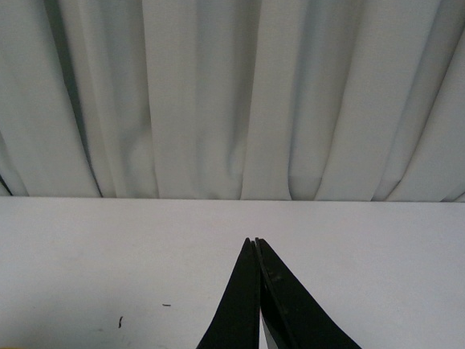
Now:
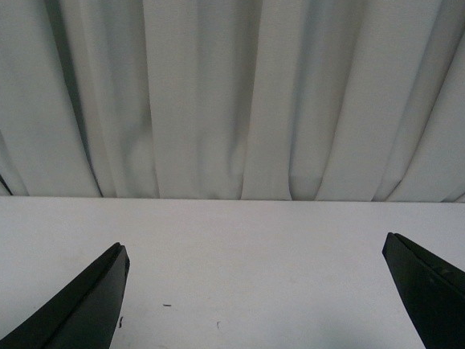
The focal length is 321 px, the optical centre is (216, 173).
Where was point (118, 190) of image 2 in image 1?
[118, 191]
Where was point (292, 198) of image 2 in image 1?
[292, 198]
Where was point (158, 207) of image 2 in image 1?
[158, 207]
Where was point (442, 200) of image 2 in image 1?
[441, 200]
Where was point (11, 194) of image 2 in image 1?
[11, 194]
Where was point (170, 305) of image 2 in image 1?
[170, 305]
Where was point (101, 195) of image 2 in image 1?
[101, 196]
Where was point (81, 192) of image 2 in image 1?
[81, 192]
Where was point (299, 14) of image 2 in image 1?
[298, 14]
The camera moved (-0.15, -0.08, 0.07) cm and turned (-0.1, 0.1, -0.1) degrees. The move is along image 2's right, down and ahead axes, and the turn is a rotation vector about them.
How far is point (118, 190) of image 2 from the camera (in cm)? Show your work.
Same point in image 1: (118, 191)
Lens distortion: small
Without the rotation = (118, 191) rotated by (0.1, -0.1, 0.1) degrees = (117, 190)
Parallax in x = 117 - 118 = -1 px, too small to triangulate
Depth ≈ 54.7 cm
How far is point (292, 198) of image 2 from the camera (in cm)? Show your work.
Same point in image 1: (292, 198)
Lens distortion: small
Without the rotation = (292, 198) rotated by (0.1, -0.1, 0.1) degrees = (291, 198)
Parallax in x = 291 - 292 = -1 px, too small to triangulate
Depth ≈ 55.6 cm
